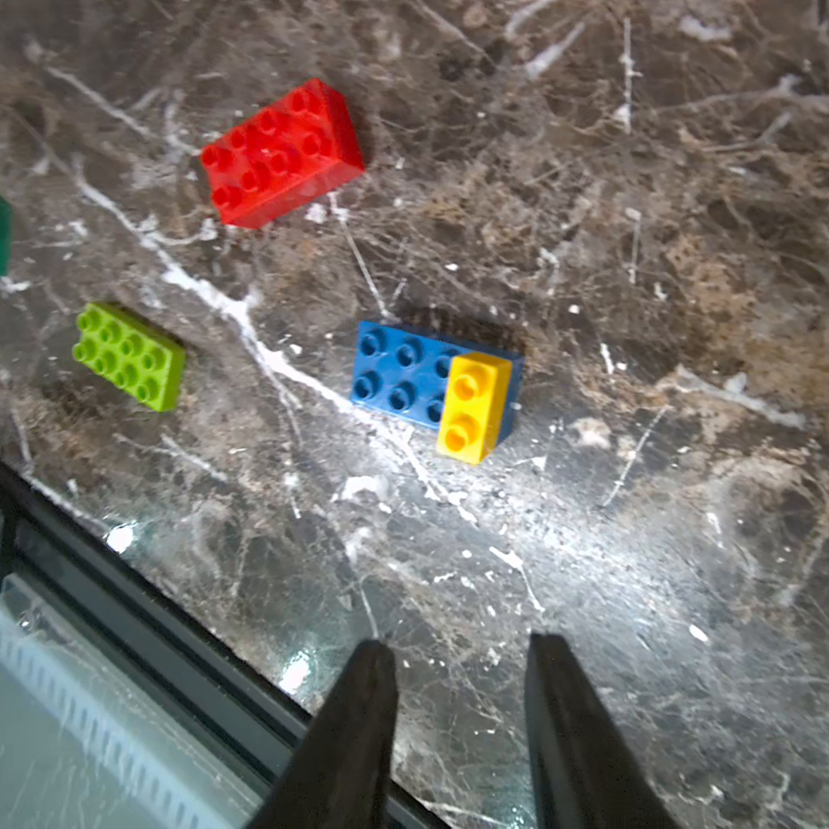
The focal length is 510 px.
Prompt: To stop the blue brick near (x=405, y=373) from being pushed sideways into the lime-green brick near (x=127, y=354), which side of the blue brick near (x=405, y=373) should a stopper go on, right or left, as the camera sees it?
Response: Left

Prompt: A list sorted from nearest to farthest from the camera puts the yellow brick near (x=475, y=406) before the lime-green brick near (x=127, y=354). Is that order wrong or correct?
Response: Correct

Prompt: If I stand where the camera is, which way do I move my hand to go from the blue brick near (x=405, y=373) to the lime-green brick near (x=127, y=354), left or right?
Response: Left

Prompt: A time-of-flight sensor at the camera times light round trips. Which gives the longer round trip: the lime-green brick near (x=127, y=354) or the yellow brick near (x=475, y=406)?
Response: The lime-green brick

